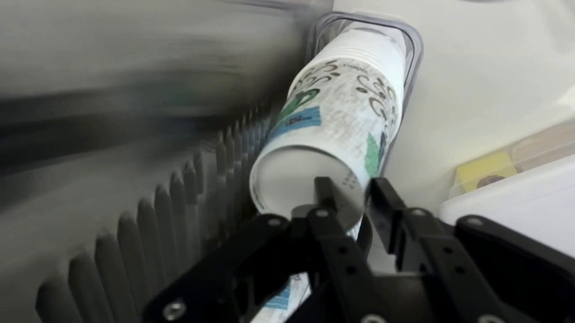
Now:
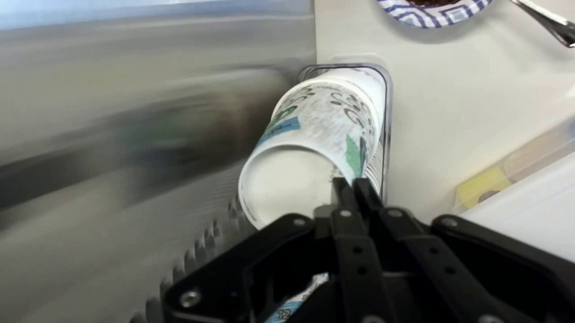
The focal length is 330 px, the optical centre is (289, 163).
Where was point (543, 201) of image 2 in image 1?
[556, 191]
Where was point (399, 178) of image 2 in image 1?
[399, 149]
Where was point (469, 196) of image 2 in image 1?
[470, 178]
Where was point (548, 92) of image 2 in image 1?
out of view
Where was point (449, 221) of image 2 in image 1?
on the gripper
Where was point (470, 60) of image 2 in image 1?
[506, 27]
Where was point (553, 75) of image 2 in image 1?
out of view
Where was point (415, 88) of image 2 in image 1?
[438, 51]
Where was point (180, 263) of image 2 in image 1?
[151, 198]
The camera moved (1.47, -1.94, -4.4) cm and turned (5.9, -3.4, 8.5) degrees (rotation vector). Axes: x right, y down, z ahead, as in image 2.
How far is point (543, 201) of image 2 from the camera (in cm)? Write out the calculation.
In image 1: (556, 191)
Lens distortion: small
With the camera's turn undone = (556, 191) rotated by (-5.9, 3.4, -8.5) degrees = (596, 184)
Parallax in x = 596 - 543 = 53 px
Pixels from centre = 596 - 289 = 307 px
Depth = (focal length * move right - pixels from centre * move ahead) / parallax = (330 * 1.47 - 307 * (-4.4)) / 53 = (485.1 - (-1350.8)) / 53 = 1835.9 / 53 = 34.6 cm
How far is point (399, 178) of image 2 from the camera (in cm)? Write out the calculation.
In image 1: (399, 149)
Lens distortion: small
With the camera's turn undone = (399, 149) rotated by (-5.9, 3.4, -8.5) degrees = (420, 165)
Parallax in x = 420 - 399 = 21 px
Pixels from centre = 420 - 289 = 131 px
Depth = (focal length * move right - pixels from centre * move ahead) / parallax = (330 * 1.47 - 131 * (-4.4)) / 21 = (485.1 - (-576.4)) / 21 = 1061.5 / 21 = 50.5 cm
